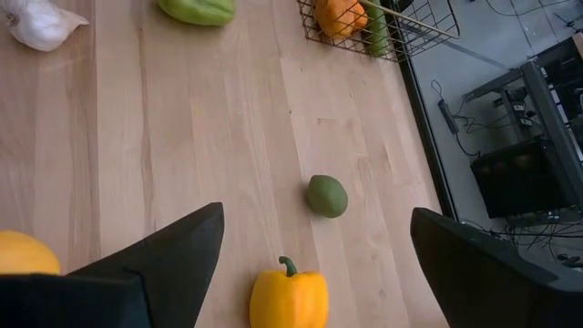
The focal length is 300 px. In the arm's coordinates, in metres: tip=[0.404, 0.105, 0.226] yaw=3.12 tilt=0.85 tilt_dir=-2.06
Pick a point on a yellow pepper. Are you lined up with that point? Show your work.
Yellow pepper: pixel (290, 292)
Spot straight below the gripper: (199, 258)
Gap right in the image ≈ 0.076 m
Gap up in the image ≈ -0.032 m
Image right, in the arm's axes = (cos(yaw), sin(yaw)) = (cos(3.12), sin(3.12)) = (-1.000, 0.022)
Image up, in the arm's axes = (-sin(yaw), cos(yaw)) = (-0.022, -1.000)
Move = gap right * image right + gap up * image up = 0.076 * (-1.000, 0.022) + (-0.032) * (-0.022, -1.000) = (-0.075, 0.034) m
Target = tip + move = (0.404, 0.105) + (-0.075, 0.034) = (0.329, 0.139) m
Length of the move = sqrt((-0.075)^2 + 0.034^2) = 0.082 m
Lined up (within 0.02 m)? 0.082 >= 0.02, so no
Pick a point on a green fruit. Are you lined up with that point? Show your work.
Green fruit: pixel (326, 192)
Spot straight below the gripper: (199, 258)
Gap right in the image ≈ 0.141 m
Gap up in the image ≈ 0.082 m
Image right, in the arm's axes = (cos(yaw), sin(yaw)) = (cos(3.12), sin(3.12)) = (-1.000, 0.022)
Image up, in the arm's axes = (-sin(yaw), cos(yaw)) = (-0.022, -1.000)
Move = gap right * image right + gap up * image up = 0.141 * (-1.000, 0.022) + 0.082 * (-0.022, -1.000) = (-0.143, -0.079) m
Target = tip + move = (0.404, 0.105) + (-0.143, -0.079) = (0.261, 0.026) m
Length of the move = sqrt((-0.143)^2 + (-0.079)^2) = 0.163 m
Lined up (within 0.02 m)? 0.163 >= 0.02, so no
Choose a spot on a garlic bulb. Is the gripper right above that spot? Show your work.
Garlic bulb: pixel (41, 23)
Spot straight below the gripper: (199, 258)
Gap right in the image ≈ -0.168 m
Gap up in the image ≈ 0.189 m
Image right, in the arm's axes = (cos(yaw), sin(yaw)) = (cos(3.12), sin(3.12)) = (-1.000, 0.022)
Image up, in the arm's axes = (-sin(yaw), cos(yaw)) = (-0.022, -1.000)
Move = gap right * image right + gap up * image up = -0.168 * (-1.000, 0.022) + 0.189 * (-0.022, -1.000) = (0.164, -0.193) m
Target = tip + move = (0.404, 0.105) + (0.164, -0.193) = (0.568, -0.088) m
Length of the move = sqrt(0.164^2 + (-0.193)^2) = 0.253 m
Lined up (within 0.02 m)? 0.253 >= 0.02, so no
